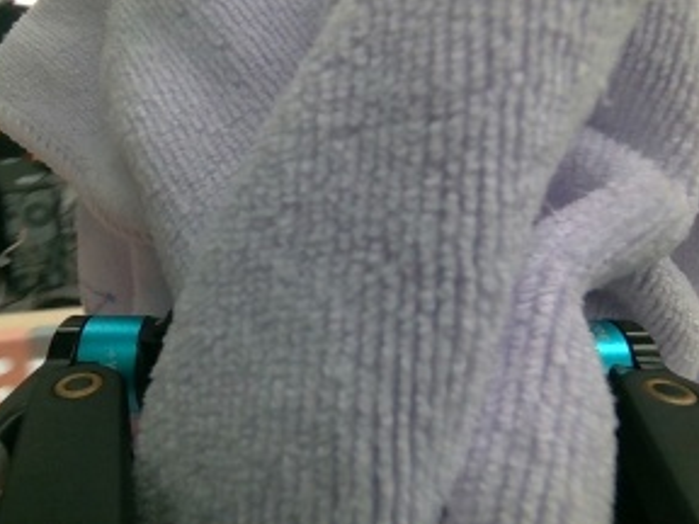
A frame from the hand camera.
Question: Estimate the distance between the camera and the surface at (212, 311).
A. 0.14 m B. 0.09 m C. 0.04 m D. 0.06 m
Answer: D

Question: What's the depth to the surface at (144, 23)?
A. 0.09 m B. 0.05 m C. 0.03 m
Answer: A

Question: What depth would a depth sensor at the camera report for the surface at (224, 520)?
A. 0.03 m B. 0.06 m
Answer: B

Question: The surface at (649, 129) is how far from the camera?
A. 0.04 m B. 0.08 m C. 0.01 m D. 0.02 m
Answer: B

Question: In this picture, how far from the camera is the surface at (122, 110)?
A. 0.09 m B. 0.14 m C. 0.21 m
Answer: A

